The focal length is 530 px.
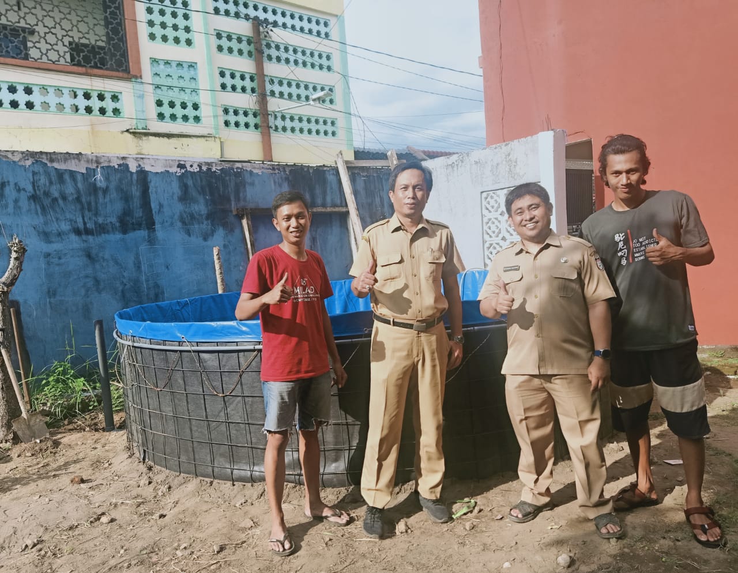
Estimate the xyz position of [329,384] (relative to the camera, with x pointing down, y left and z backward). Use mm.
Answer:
(499, 202, -2705)

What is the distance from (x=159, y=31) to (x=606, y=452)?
10381 millimetres

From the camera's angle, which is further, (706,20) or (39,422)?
(706,20)

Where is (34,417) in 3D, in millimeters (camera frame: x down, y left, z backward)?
(1091, 2797, -4426)

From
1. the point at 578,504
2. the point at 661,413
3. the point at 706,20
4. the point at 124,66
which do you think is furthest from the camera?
the point at 124,66

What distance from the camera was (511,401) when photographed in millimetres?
2576

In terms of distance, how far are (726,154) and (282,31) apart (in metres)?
9.62

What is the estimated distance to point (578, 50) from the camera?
6.40 metres

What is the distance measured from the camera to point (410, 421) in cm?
317

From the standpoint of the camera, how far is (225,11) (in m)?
10.9

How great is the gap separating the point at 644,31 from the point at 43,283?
23.0 feet

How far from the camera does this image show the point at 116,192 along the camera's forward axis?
6336 millimetres

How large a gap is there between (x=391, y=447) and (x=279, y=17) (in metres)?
11.7

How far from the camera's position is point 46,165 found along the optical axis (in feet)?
19.2

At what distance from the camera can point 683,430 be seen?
2.35m

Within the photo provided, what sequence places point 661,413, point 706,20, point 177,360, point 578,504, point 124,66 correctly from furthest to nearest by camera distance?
point 124,66
point 706,20
point 661,413
point 177,360
point 578,504

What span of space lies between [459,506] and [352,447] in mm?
693

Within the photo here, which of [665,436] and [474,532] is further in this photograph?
[665,436]

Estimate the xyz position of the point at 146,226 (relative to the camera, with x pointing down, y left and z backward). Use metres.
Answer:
(-0.74, 2.75, -6.56)

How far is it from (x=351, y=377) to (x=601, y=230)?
5.09 feet

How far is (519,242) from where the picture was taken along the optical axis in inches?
101

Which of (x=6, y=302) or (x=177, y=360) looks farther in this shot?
(x=6, y=302)

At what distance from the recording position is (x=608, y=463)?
3209 millimetres
